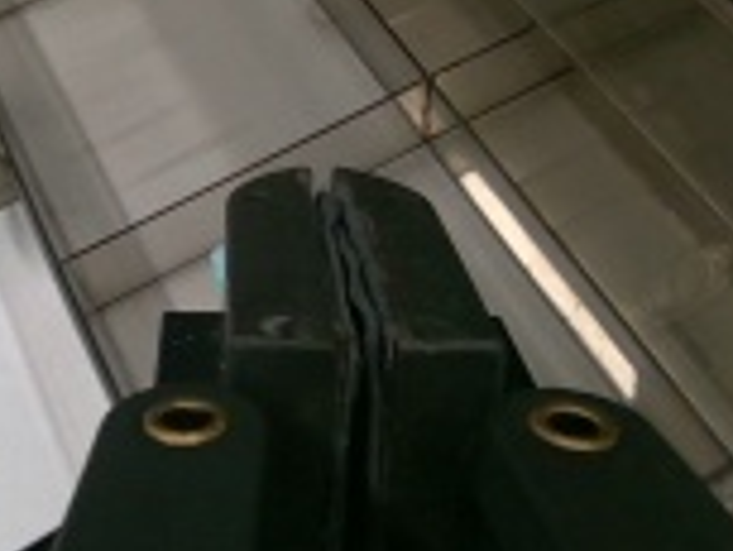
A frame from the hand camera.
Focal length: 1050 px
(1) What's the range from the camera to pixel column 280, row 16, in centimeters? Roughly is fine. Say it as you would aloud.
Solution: twenty centimetres
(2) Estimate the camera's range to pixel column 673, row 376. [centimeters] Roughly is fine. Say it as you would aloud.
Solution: seventeen centimetres
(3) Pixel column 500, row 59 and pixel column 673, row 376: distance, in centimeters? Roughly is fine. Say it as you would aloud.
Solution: six centimetres
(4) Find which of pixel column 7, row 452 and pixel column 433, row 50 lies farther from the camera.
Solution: pixel column 433, row 50
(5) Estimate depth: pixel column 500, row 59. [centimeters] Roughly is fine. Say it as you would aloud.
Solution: nineteen centimetres
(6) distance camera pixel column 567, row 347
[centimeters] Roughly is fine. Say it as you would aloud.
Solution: seventeen centimetres
